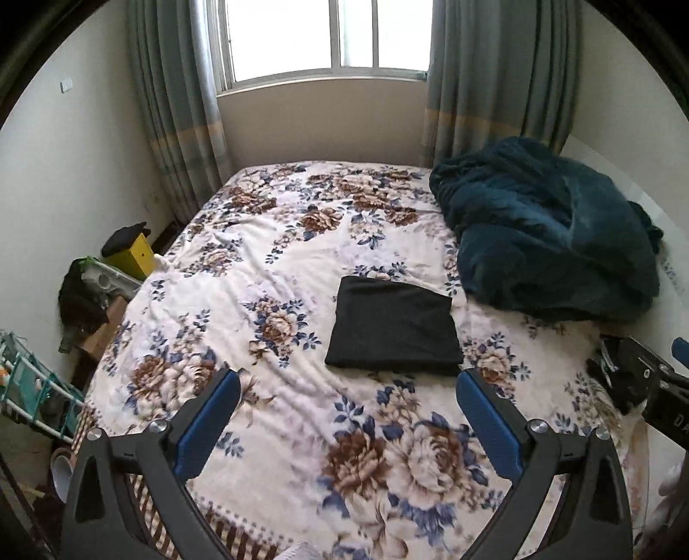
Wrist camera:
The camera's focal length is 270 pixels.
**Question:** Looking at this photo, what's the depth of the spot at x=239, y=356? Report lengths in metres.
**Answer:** around 0.587 m

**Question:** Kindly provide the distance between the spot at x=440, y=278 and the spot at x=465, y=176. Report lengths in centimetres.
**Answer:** around 41.9 cm

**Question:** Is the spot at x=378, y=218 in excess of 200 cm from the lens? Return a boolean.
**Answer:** false

